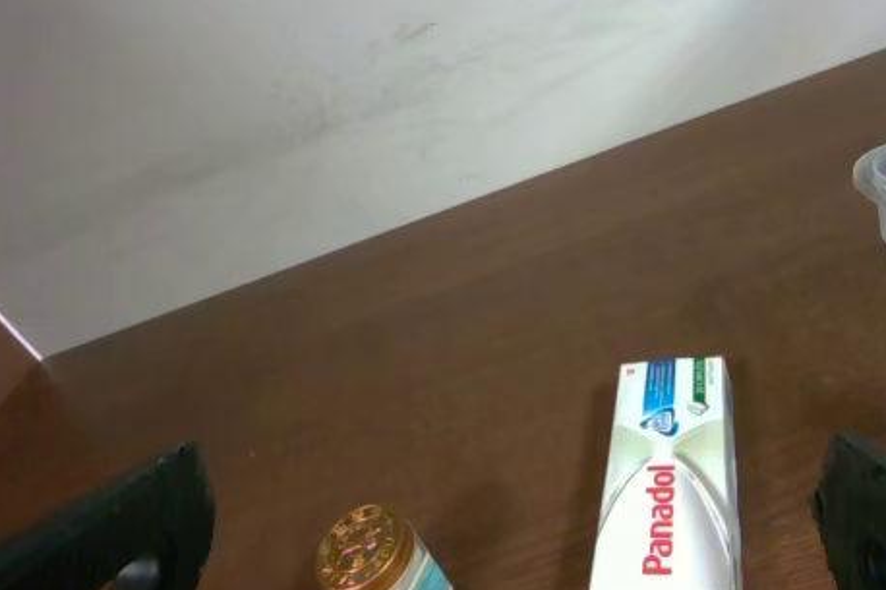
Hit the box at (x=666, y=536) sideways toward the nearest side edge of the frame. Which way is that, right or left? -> Right.
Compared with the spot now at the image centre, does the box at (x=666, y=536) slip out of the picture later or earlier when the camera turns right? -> Later.
